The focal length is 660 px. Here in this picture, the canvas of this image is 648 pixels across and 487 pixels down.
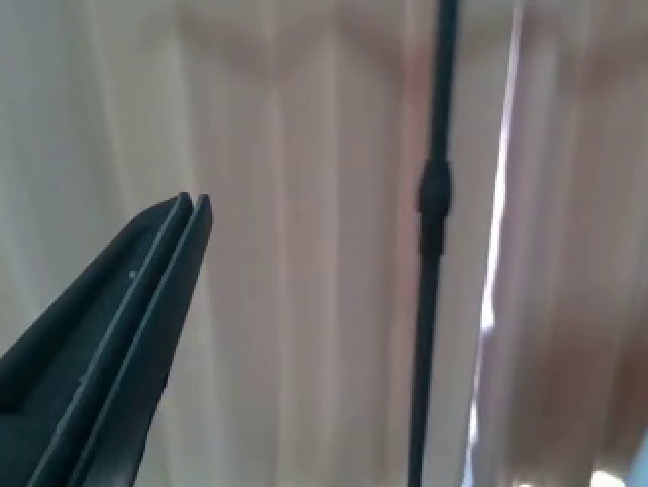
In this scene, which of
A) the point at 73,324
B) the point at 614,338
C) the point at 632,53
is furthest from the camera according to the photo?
the point at 614,338

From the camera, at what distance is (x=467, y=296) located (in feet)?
2.907

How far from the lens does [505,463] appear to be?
106.4 cm

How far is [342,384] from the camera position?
3.223 ft

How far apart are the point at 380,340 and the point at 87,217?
1.391 ft

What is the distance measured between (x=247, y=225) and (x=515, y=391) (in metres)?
0.482

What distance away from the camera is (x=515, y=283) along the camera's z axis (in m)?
0.874

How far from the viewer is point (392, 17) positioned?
71.8 centimetres

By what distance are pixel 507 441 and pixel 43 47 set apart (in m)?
0.855

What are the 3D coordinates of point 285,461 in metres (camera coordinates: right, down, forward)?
(-0.059, 0.357, 1.087)

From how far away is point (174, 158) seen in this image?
2.636 ft

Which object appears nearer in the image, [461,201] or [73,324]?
[73,324]

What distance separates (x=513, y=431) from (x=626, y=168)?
47.2 centimetres

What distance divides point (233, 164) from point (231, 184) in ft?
0.091

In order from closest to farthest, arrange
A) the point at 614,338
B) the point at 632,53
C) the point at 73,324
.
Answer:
1. the point at 73,324
2. the point at 632,53
3. the point at 614,338

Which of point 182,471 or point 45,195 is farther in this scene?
point 182,471

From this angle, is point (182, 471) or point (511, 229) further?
point (182, 471)

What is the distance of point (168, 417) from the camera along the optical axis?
1.052 meters

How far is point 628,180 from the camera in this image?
2.602 feet

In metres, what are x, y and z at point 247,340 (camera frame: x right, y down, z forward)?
(-0.105, 0.137, 0.953)

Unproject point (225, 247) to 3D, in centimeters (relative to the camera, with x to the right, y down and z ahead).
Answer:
(-12.5, 0.5, 87.4)

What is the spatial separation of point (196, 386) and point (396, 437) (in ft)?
1.061

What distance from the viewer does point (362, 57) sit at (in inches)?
29.02
